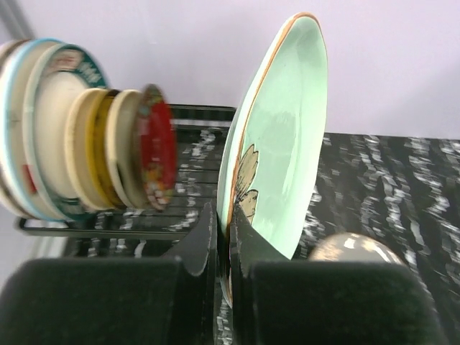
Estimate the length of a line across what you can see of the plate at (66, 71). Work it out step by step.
Real size ≈ 16.9 cm
Edge pixels: (53, 202), (70, 44)
Size in pixels = √((70 − 53)² + (202 − 44)²) = 159 px
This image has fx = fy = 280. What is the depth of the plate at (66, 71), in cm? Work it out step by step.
Distance = focal length × real size ÷ size in pixels = 280 × 16.9 ÷ 159 = 29.8 cm
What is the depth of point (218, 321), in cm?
6.4
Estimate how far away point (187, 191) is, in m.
0.637
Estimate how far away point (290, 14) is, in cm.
49.5
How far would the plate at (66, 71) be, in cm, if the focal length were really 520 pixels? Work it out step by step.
Distance = focal length × real size ÷ size in pixels = 520 × 16.9 ÷ 159 = 55.3 cm
